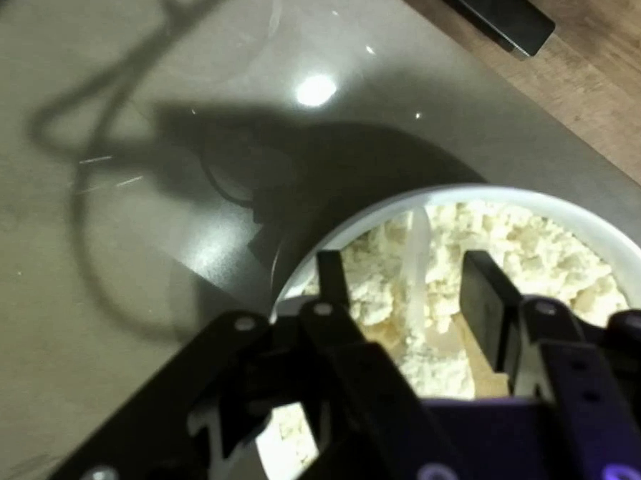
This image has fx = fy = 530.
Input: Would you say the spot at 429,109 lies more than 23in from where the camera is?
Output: No.
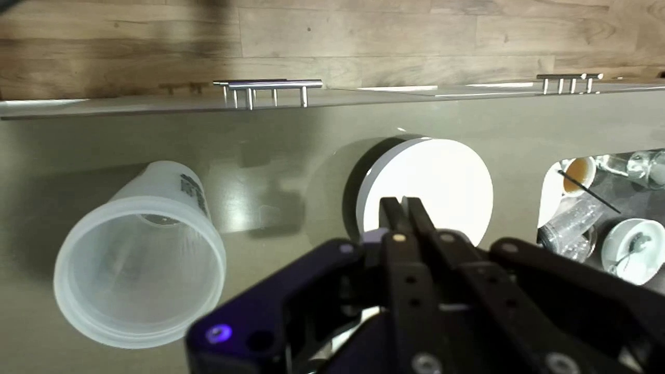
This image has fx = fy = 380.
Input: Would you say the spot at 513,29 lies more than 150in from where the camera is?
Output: No.
